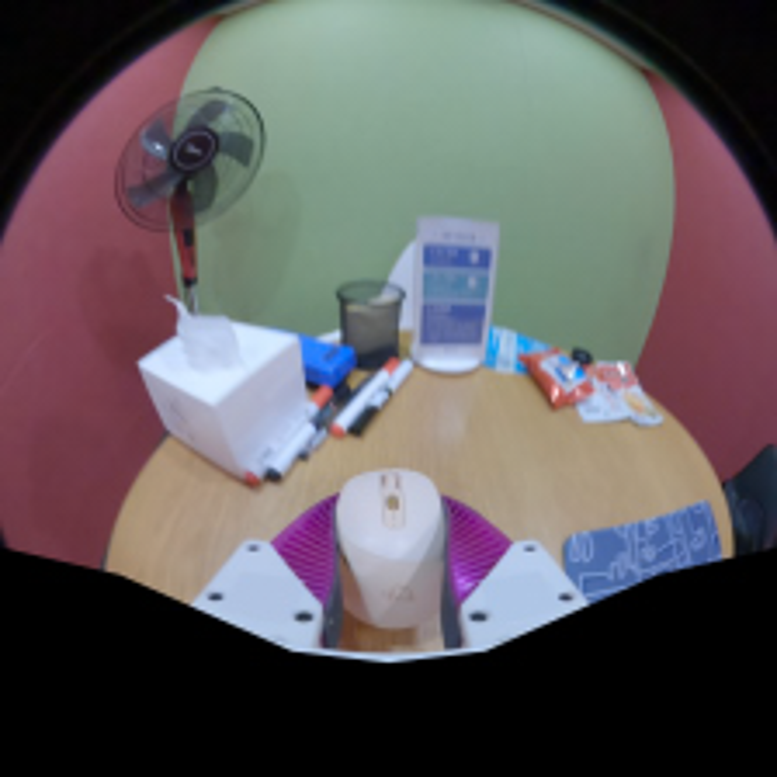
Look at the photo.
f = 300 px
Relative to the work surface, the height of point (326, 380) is 25 mm.
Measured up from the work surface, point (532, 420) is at 0 mm.
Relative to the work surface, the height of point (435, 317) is 75 mm.
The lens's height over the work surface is 224 mm.
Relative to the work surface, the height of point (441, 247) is 165 mm.
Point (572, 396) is 16 mm above the work surface.
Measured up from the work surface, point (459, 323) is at 69 mm.
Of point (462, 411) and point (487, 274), point (487, 274) is higher.
